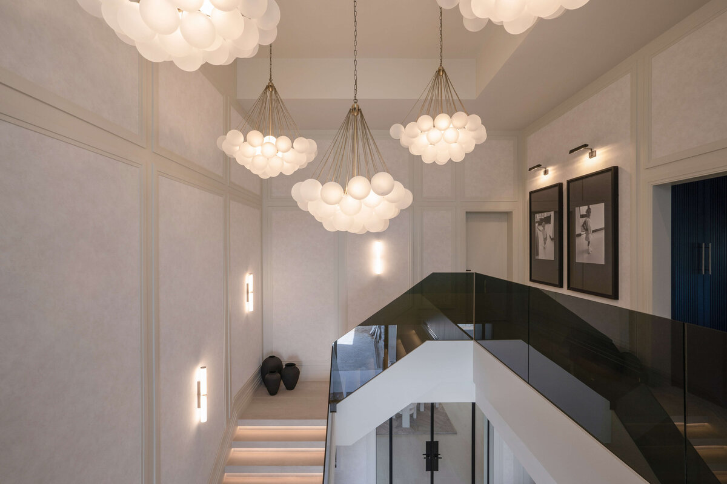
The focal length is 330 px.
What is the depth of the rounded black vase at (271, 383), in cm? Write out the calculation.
Opposite edges: (272, 371), (272, 395)
Real size ~ 34.0 cm
Size in pixels = 395 - 371 = 24 px
Depth = focal length * real size / size in pixels = 330 * 34.0 / 24 = 467.5 cm
